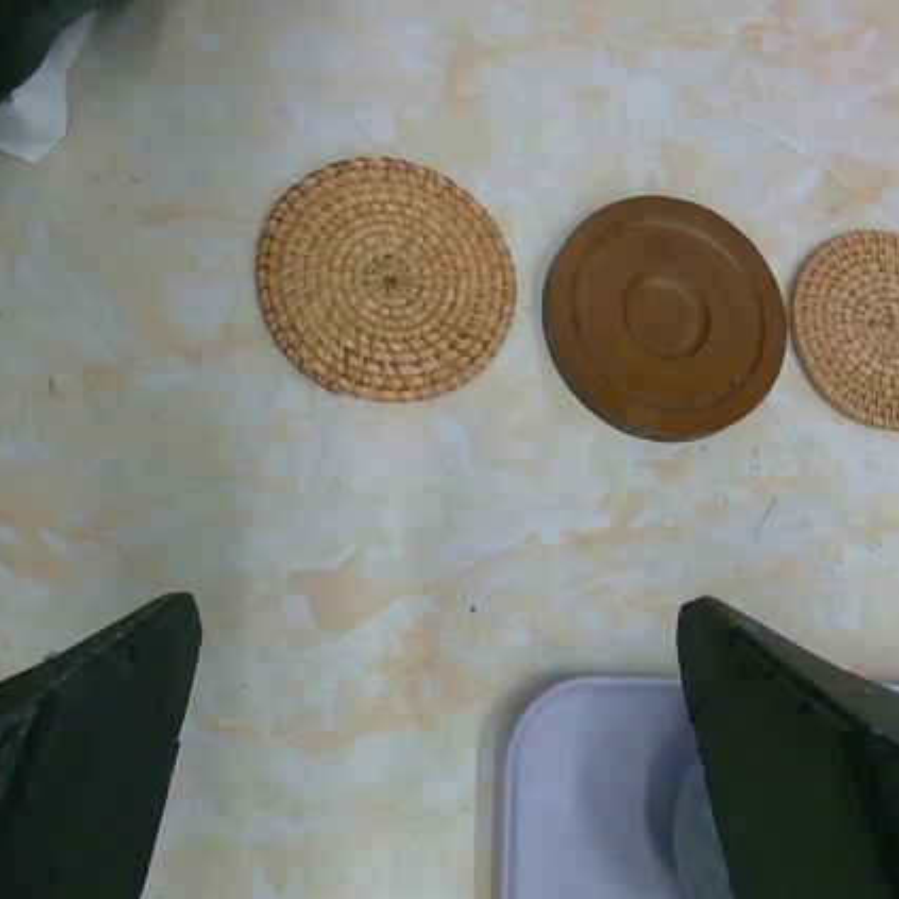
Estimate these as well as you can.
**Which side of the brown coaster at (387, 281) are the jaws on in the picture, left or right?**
right

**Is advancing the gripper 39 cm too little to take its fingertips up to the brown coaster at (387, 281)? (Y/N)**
N

